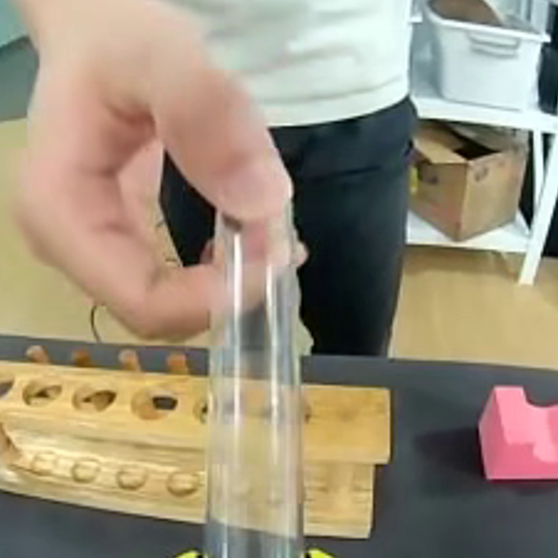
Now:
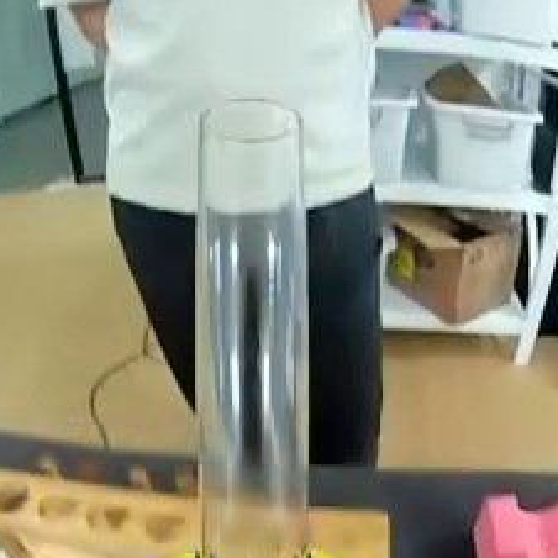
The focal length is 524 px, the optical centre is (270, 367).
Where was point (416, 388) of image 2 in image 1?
[419, 298]
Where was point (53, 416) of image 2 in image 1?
[49, 324]
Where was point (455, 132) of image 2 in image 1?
[460, 47]
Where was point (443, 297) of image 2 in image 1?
[446, 212]
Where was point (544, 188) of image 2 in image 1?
[550, 109]
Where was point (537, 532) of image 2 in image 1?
[545, 425]
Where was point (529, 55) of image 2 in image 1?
out of view
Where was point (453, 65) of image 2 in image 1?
out of view
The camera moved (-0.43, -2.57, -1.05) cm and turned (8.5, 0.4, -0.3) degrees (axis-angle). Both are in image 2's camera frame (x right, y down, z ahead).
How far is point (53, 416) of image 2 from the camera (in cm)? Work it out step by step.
Match in image 1: (49, 324)
Lens distortion: too large to triangulate
Estimated depth ~ 153.5 cm
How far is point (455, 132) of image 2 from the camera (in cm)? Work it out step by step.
Match in image 1: (460, 47)
Lens distortion: too large to triangulate
Estimated depth ~ 116.5 cm
